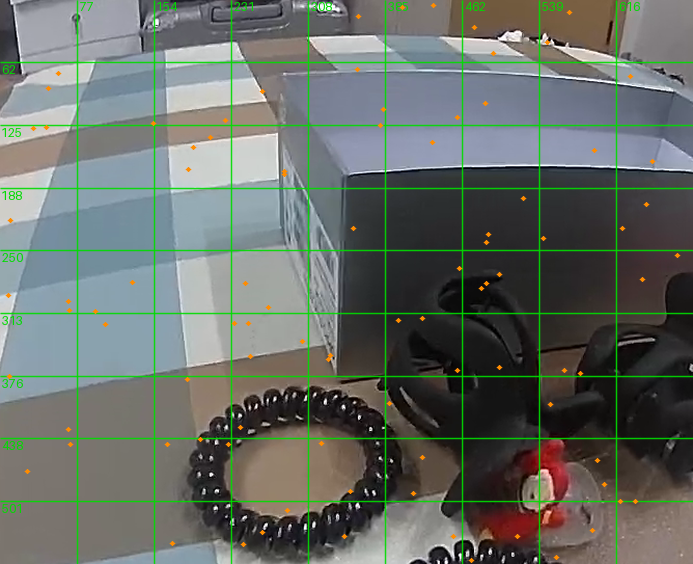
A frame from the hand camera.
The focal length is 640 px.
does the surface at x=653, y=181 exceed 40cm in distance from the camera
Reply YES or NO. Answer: NO
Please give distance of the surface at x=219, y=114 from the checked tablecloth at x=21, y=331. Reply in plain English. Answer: Straight-line distance, the surface at x=219, y=114 to the checked tablecloth at x=21, y=331: 21.6cm.
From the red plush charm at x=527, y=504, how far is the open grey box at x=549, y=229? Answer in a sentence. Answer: The real-world distance between the red plush charm at x=527, y=504 and the open grey box at x=549, y=229 is approximately 7.8cm.
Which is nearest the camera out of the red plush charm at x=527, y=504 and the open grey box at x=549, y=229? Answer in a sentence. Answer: Looking at the red plush charm at x=527, y=504 and the open grey box at x=549, y=229, what sits nearer the lens is the red plush charm.
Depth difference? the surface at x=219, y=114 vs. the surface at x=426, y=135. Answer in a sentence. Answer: The difference in camera distance, the surface at x=219, y=114 minus the surface at x=426, y=135, is 12.9cm.
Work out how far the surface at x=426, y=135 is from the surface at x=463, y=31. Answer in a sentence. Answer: Between the surface at x=426, y=135 and the surface at x=463, y=31, the distance is 213.5cm.
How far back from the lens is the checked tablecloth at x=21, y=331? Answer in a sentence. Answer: The checked tablecloth at x=21, y=331 has a depth from the camera of 20.1cm.
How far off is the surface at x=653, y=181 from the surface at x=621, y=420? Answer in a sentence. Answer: The distance of the surface at x=621, y=420 from the surface at x=653, y=181 is about 6.9cm.
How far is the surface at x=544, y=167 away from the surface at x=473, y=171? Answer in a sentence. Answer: The surface at x=544, y=167 and the surface at x=473, y=171 sit about 2.0cm from each other.
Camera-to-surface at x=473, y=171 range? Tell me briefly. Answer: The surface at x=473, y=171 is at a depth of 15.5cm.
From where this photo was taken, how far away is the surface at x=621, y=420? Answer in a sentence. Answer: Looking through the camera, the surface at x=621, y=420 is about 15.6cm away.
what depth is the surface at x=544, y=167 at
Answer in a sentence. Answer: From where the picture was taken, the surface at x=544, y=167 is about 15.9cm away.
